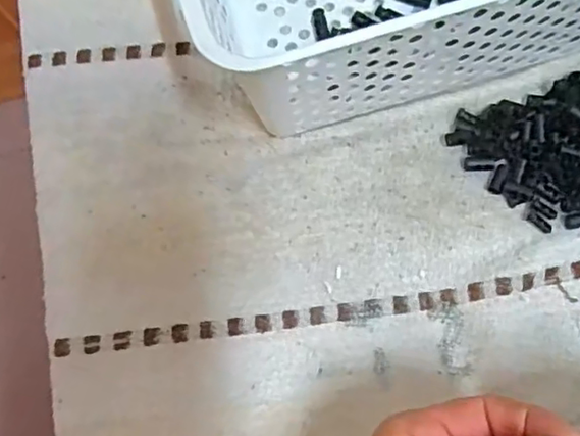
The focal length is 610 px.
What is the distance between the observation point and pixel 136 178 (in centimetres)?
40.2

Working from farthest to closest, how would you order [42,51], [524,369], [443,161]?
[42,51] > [443,161] > [524,369]

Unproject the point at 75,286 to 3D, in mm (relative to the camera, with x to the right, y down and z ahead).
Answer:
(-134, 43, 389)

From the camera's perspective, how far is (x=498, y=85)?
1.277 feet

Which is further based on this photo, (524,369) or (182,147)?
(182,147)

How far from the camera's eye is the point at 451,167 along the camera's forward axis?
0.385m

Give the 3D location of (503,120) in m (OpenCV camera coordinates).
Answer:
(0.138, -0.062, 0.384)

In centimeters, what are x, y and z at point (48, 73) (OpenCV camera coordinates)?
(-16.6, -9.9, 43.6)

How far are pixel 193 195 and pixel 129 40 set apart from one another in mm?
128

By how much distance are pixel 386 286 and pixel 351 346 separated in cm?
4.3

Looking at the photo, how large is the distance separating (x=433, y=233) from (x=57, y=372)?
0.246 m

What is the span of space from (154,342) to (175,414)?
45mm

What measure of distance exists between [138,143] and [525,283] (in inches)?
10.39

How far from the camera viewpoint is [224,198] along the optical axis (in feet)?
1.304

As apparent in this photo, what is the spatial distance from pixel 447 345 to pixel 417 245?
0.064 metres

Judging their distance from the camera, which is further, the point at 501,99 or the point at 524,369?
the point at 501,99

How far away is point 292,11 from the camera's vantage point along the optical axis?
42.7 cm

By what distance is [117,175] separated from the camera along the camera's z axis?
0.404 meters

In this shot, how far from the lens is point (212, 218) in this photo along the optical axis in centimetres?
39.5

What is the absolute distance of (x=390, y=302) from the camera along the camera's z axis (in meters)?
0.366

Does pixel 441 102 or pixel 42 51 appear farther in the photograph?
pixel 42 51

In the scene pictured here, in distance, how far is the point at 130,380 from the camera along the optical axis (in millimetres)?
370

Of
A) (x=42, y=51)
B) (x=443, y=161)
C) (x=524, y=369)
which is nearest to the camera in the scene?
(x=524, y=369)
